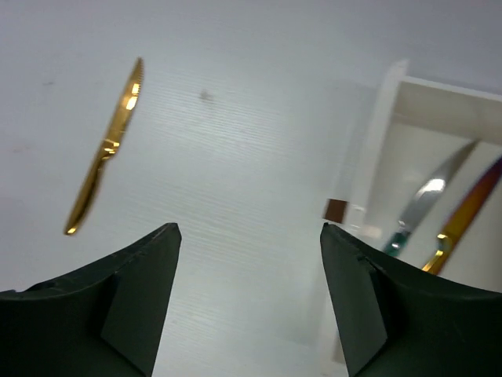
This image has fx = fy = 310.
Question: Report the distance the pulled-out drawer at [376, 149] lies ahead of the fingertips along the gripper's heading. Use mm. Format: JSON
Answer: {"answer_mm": 102}

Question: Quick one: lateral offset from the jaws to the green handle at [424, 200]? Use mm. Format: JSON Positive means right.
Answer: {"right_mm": 174}

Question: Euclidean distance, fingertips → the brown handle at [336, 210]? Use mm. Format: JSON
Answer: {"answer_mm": 150}

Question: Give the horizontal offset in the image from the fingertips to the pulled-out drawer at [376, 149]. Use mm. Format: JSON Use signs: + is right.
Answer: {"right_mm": 102}

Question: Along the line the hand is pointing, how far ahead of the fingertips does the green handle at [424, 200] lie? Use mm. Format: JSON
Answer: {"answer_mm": 109}

